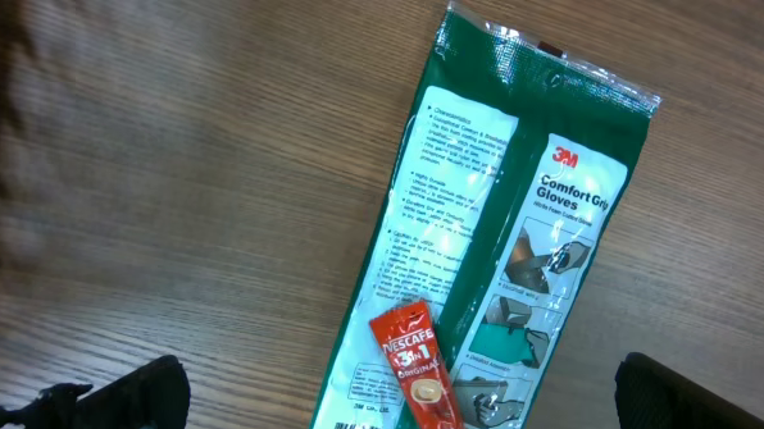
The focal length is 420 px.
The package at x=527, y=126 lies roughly 0.171 m from the fingertips.
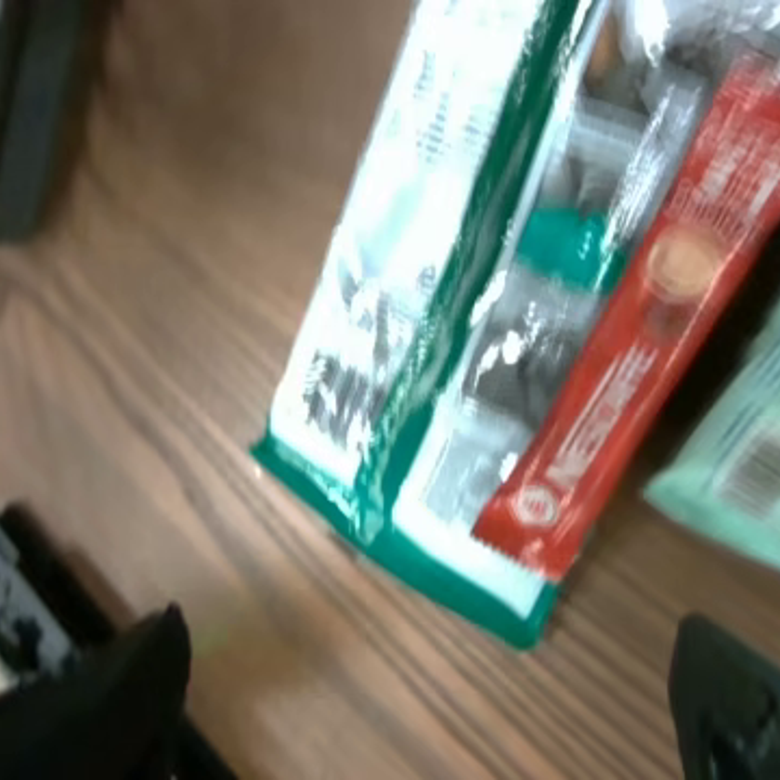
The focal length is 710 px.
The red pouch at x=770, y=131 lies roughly 0.154 m from the fingertips.
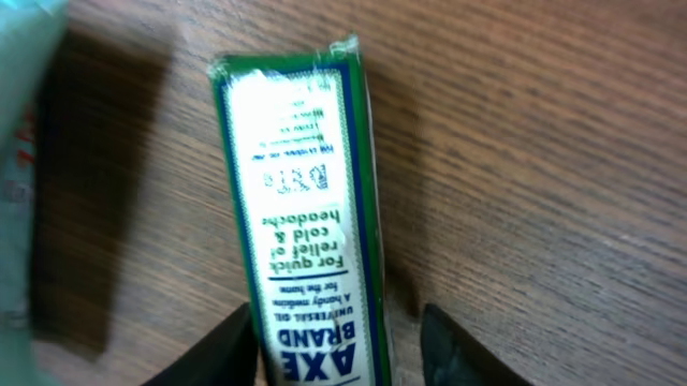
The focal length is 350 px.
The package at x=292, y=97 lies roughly 0.061 m from the fingertips.
